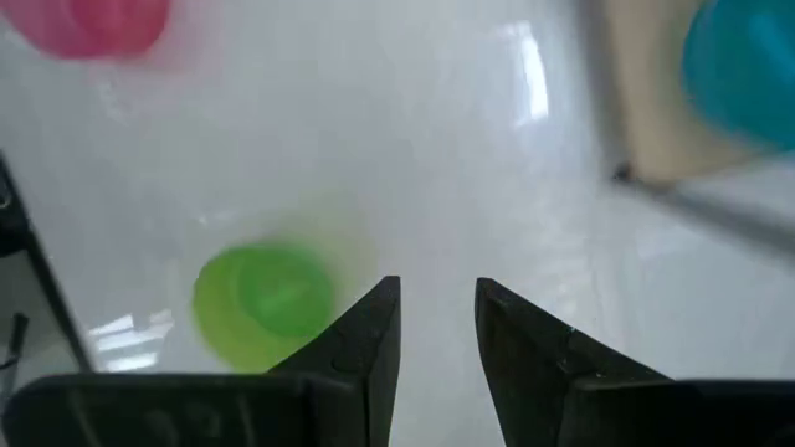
The pale pink plastic bowl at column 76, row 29 closer than 52 cm to the fingertips? True or false?
=> true
